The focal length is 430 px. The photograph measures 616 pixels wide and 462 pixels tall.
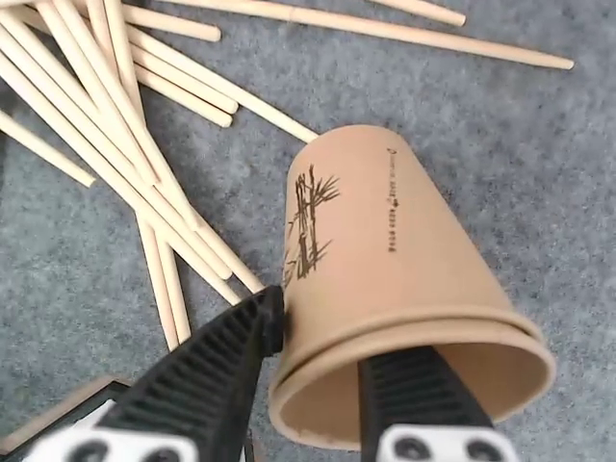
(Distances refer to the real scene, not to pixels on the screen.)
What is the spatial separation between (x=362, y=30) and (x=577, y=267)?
6.15 inches

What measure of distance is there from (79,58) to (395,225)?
130 millimetres

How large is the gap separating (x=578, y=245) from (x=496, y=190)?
5.5 cm

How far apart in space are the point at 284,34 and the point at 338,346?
0.14 meters

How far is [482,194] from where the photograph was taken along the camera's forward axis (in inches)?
8.07

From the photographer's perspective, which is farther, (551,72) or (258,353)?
(551,72)

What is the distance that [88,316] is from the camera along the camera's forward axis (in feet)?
0.61

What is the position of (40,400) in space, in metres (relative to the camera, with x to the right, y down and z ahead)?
(-0.121, 0.074, 0.190)

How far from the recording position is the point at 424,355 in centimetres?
9.7

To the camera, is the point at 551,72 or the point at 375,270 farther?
the point at 551,72

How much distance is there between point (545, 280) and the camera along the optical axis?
0.22 meters

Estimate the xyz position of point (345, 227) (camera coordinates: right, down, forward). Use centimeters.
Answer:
(0.8, -0.1, 12.4)

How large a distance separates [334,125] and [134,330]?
12.5cm

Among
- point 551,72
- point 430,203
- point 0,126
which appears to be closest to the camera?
point 430,203

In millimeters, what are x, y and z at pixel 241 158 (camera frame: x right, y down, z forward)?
(-33, -31, 185)

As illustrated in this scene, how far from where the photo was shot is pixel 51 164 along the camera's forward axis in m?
0.17

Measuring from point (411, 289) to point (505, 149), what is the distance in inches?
5.19

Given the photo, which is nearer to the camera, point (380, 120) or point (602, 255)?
point (380, 120)

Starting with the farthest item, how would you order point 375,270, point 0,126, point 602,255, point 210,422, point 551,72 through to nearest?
point 602,255 → point 551,72 → point 0,126 → point 375,270 → point 210,422

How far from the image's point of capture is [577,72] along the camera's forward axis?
0.661 feet

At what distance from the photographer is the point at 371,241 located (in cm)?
11.6

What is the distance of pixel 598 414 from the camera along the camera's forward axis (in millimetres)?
239

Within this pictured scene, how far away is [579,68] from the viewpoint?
201 millimetres
